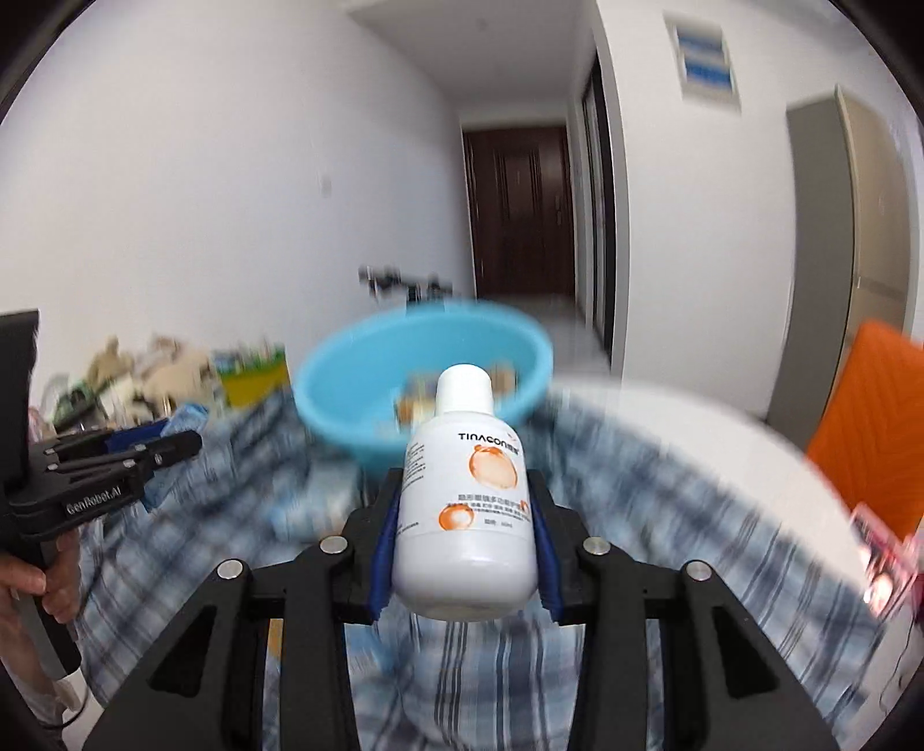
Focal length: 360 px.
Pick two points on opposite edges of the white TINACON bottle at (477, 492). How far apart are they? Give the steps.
Physical size ≈ 3.7 cm
Edges: (402, 492), (528, 492)
Size in pixels = 528 - 402 = 126 px
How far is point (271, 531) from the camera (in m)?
0.334
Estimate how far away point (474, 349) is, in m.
0.524
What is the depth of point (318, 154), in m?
1.174
